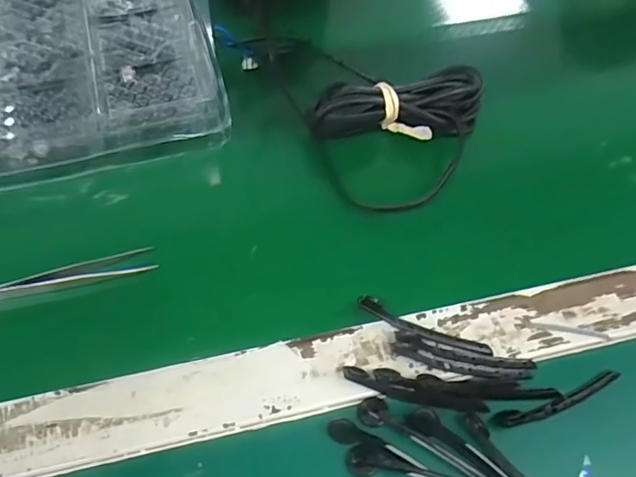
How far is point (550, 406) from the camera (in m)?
0.263
